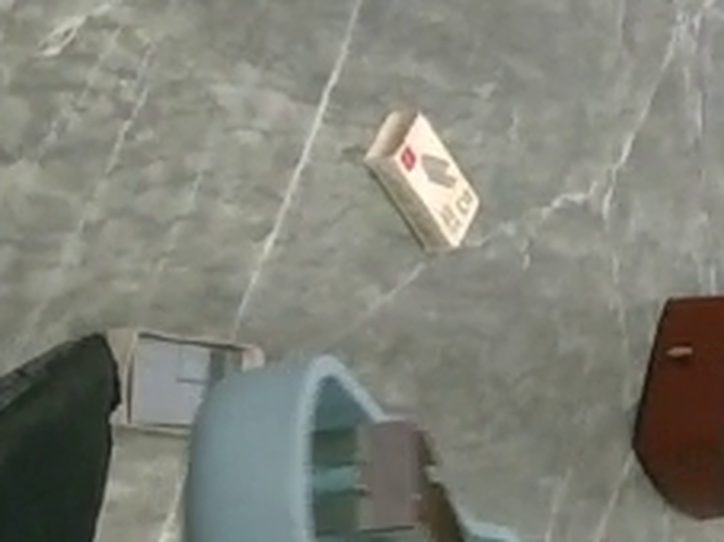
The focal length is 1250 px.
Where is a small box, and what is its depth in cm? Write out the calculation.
Location: (409, 157)
Endpoints: (384, 123), (461, 236)
Apparent size = √((461 - 384)² + (236 - 123)²) = 137 px
True size ≈ 5.8 cm
Depth = focal length · true size / apparent size = 1250 · 5.8 / 137 = 52.9 cm
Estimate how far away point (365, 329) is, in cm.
50.1
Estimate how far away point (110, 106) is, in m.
0.404
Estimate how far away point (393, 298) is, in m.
0.516
